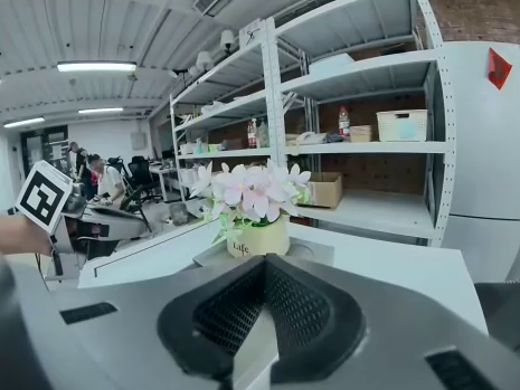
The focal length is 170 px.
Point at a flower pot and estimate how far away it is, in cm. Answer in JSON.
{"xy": [253, 241], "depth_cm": 28.2}
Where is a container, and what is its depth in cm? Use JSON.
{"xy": [406, 124], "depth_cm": 64.2}
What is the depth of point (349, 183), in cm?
149.1
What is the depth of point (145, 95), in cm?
401.5
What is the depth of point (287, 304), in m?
0.084
